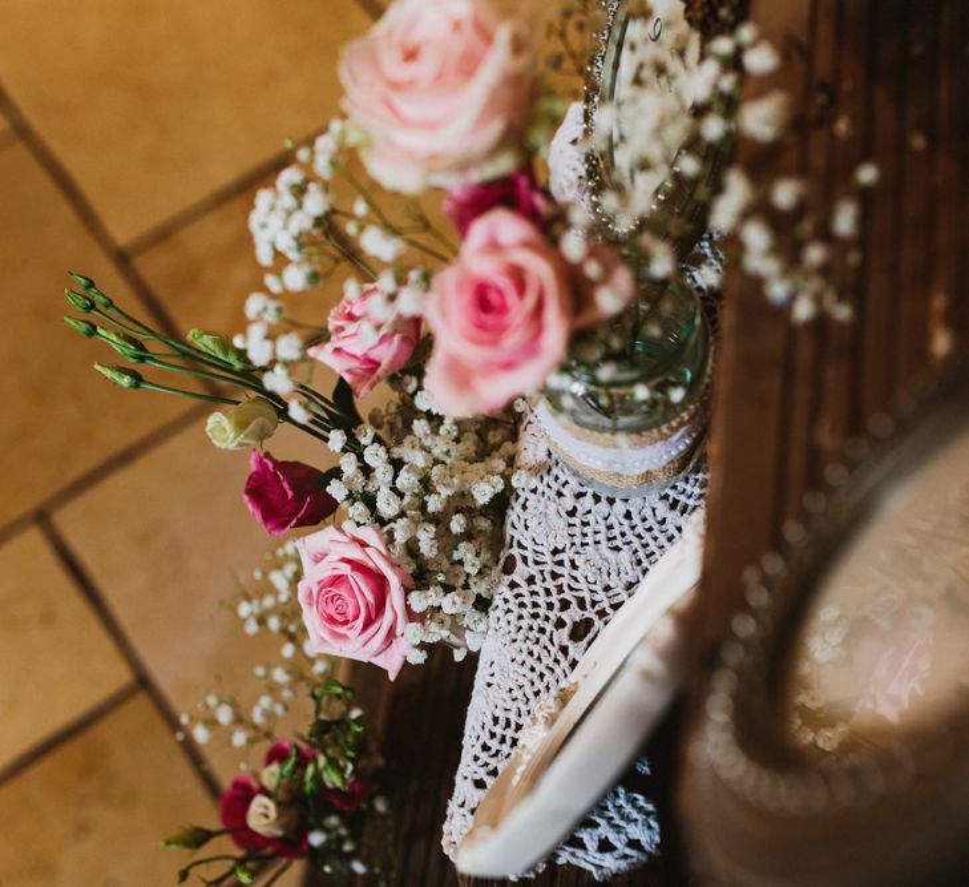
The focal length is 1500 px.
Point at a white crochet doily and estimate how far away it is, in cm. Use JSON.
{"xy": [558, 627], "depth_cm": 62.3}
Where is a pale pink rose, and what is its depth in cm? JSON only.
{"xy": [354, 596], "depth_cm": 60.7}
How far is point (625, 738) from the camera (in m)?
0.489
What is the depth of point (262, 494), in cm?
62.6
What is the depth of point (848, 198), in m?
0.500
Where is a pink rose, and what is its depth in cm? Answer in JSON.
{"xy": [505, 314], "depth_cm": 47.1}
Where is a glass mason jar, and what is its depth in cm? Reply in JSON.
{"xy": [634, 392], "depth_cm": 55.5}
